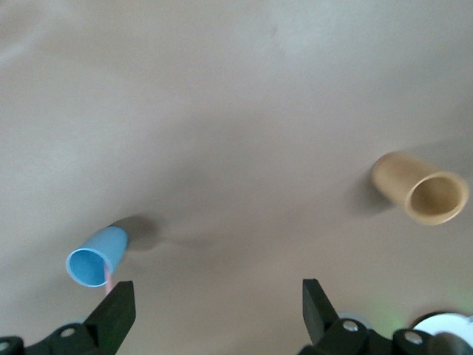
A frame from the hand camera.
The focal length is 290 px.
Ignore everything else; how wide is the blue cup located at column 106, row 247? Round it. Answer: around 0.07 m
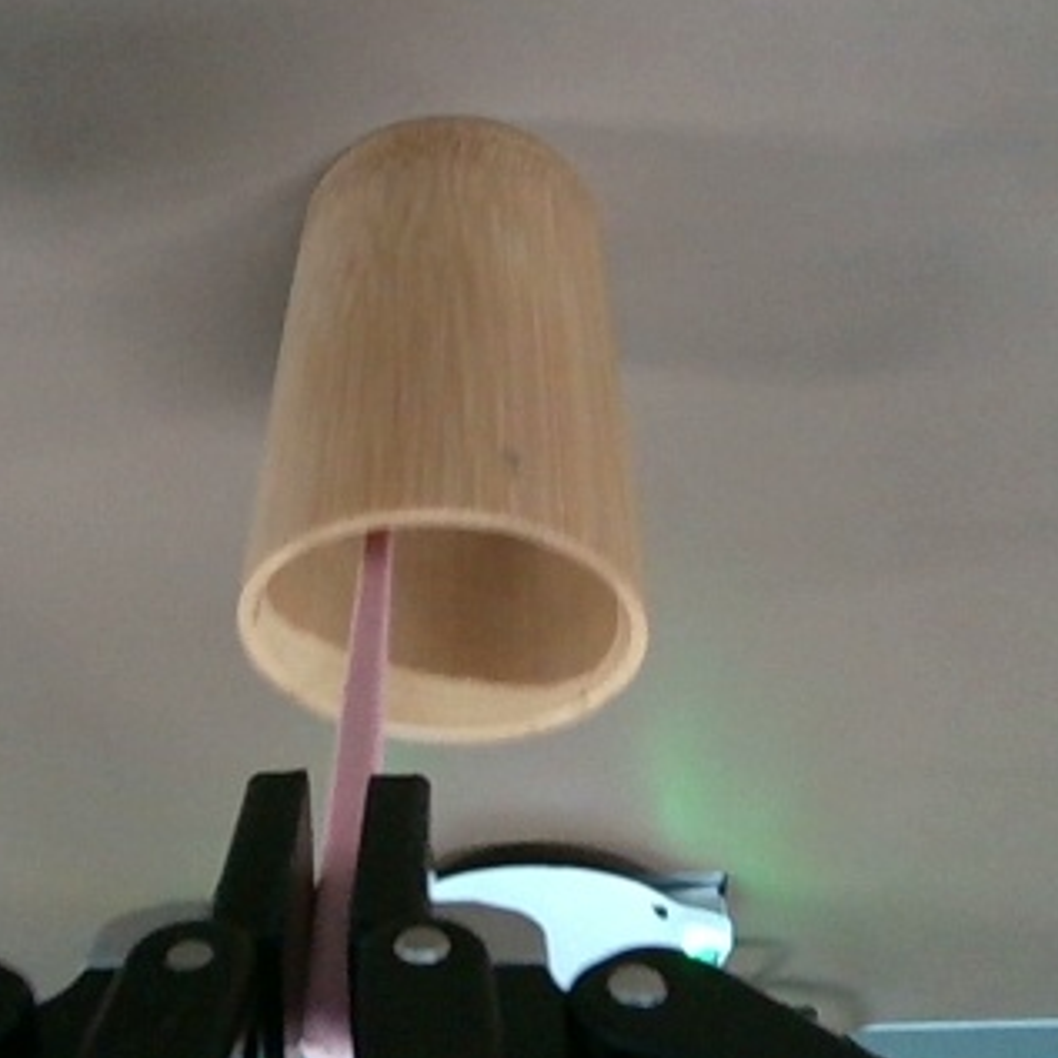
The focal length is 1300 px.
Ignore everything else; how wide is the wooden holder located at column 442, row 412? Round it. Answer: around 0.08 m
